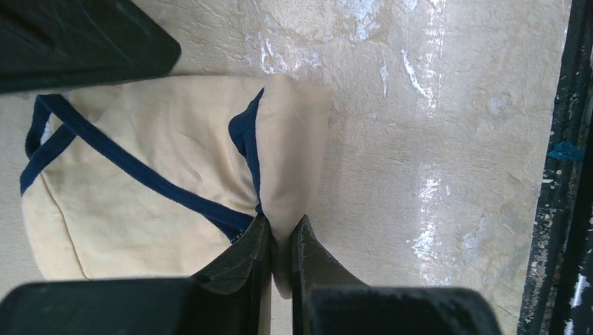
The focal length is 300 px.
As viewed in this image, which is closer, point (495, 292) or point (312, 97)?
point (312, 97)

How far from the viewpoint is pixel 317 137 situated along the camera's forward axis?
0.128 m

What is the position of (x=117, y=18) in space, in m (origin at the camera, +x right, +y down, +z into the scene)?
(-0.054, -0.044, 0.088)

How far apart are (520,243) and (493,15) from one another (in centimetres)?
10.9

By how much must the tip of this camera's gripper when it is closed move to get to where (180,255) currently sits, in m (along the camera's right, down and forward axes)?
(-0.059, 0.023, 0.016)

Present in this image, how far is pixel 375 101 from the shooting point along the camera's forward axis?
141 millimetres

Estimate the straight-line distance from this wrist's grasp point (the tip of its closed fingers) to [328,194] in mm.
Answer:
25

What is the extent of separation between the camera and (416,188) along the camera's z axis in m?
0.148

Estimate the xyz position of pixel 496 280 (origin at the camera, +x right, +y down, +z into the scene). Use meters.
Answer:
(0.102, 0.058, 0.156)

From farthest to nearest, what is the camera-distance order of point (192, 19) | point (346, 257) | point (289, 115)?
point (346, 257) → point (192, 19) → point (289, 115)

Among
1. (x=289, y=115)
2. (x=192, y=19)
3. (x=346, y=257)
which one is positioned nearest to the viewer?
(x=289, y=115)

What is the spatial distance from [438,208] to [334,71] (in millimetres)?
84

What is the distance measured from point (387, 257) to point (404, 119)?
7.2 centimetres

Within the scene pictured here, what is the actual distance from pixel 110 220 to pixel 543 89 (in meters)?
0.222

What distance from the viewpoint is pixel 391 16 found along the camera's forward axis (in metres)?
0.131

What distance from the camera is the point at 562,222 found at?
0.147 m

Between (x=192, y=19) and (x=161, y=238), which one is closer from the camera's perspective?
(x=192, y=19)

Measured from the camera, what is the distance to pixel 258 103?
12.4 cm

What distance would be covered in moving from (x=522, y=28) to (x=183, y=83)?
153 mm

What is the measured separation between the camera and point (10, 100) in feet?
0.515

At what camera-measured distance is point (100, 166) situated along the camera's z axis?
0.158 m

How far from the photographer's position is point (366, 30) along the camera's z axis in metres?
0.134

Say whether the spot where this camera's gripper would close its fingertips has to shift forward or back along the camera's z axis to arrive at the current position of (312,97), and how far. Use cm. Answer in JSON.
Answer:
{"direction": "back", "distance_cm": 2.3}

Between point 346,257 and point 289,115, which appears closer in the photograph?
point 289,115

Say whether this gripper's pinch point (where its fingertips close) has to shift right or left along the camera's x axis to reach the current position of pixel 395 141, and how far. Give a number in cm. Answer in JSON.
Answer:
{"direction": "right", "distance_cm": 5.3}

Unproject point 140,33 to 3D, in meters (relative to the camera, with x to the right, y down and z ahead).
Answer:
(-0.050, -0.042, 0.093)

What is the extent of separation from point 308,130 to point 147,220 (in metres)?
0.104
